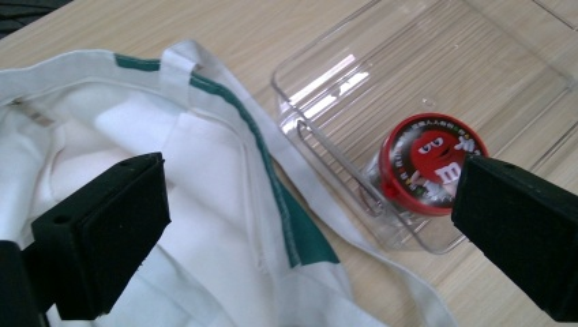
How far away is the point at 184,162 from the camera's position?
0.717 ft

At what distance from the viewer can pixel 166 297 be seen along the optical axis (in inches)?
8.94

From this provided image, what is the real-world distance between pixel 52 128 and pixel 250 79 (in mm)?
173

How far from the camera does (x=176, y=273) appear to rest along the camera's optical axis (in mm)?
230

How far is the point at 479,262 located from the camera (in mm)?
236

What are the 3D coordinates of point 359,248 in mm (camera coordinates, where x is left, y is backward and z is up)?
(-58, -238, -69)

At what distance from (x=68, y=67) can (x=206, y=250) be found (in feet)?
0.537

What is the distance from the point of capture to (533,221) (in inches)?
2.71

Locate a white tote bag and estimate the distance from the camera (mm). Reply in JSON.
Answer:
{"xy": [210, 172], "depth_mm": 219}

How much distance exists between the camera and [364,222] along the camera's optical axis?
9.58 inches

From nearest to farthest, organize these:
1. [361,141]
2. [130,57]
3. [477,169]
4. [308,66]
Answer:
[477,169] → [130,57] → [361,141] → [308,66]

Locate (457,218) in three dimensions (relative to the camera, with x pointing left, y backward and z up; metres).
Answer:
(-0.054, -0.093, -0.018)

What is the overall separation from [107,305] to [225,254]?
0.173m

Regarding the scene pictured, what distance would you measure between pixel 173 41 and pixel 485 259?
0.353 metres

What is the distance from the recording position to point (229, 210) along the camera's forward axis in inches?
8.50

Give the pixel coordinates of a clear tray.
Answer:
[492,70]

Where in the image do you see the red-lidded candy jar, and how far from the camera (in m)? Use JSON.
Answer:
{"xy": [428, 164], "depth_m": 0.176}

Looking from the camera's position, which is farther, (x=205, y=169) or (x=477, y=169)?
(x=205, y=169)

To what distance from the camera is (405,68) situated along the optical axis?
29.2 cm

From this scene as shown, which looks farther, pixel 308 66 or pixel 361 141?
pixel 308 66
